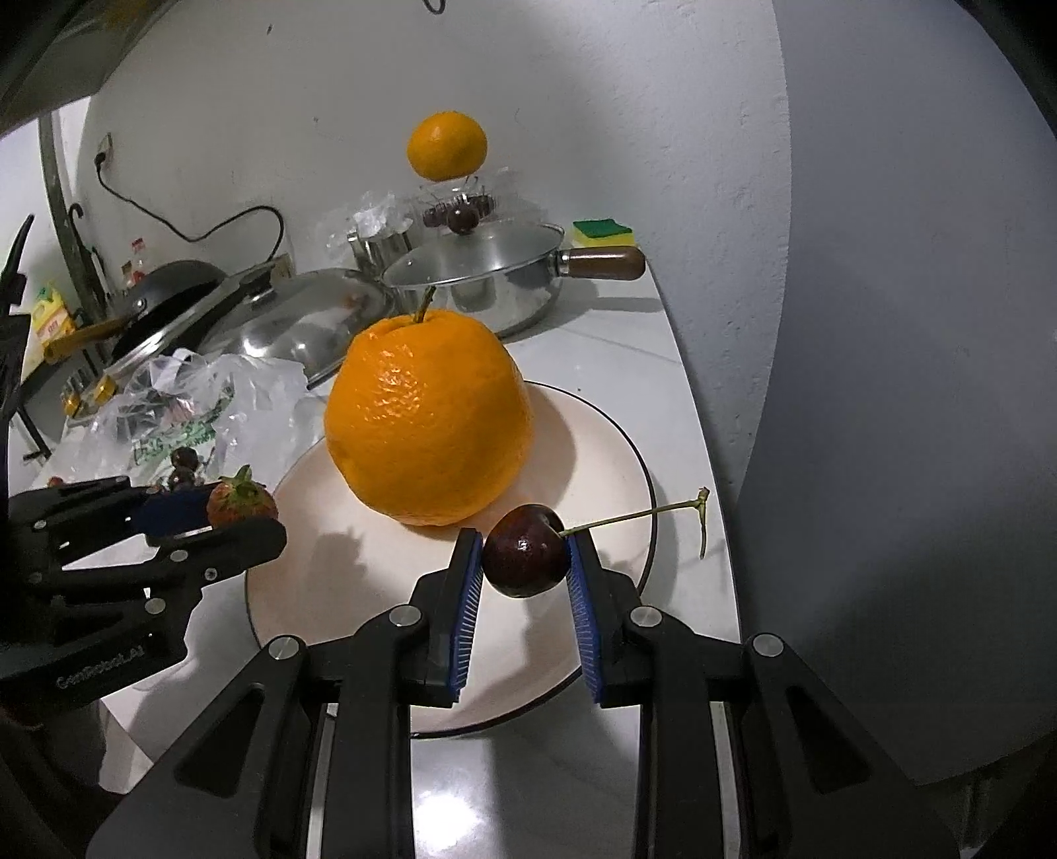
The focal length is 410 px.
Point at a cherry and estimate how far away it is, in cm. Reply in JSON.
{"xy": [524, 559], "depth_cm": 10.8}
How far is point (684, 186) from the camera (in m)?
0.48
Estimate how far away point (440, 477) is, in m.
0.14
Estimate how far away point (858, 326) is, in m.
0.23
